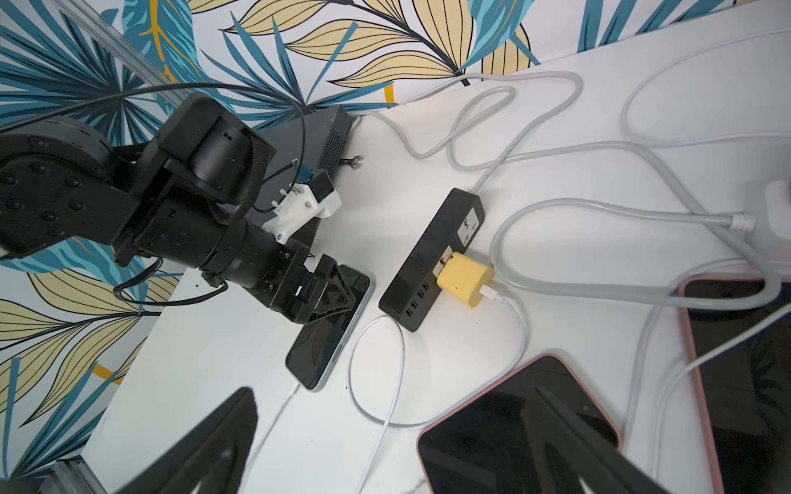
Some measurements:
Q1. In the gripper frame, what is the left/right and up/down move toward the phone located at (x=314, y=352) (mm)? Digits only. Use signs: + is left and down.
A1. [98, 187]

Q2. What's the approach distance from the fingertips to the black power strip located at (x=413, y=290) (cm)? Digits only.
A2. 17.4

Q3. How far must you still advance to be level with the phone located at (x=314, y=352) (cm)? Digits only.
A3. 19.6

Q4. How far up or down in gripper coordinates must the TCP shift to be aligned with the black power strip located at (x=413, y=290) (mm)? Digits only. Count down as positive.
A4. 81

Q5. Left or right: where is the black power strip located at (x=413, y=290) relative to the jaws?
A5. right

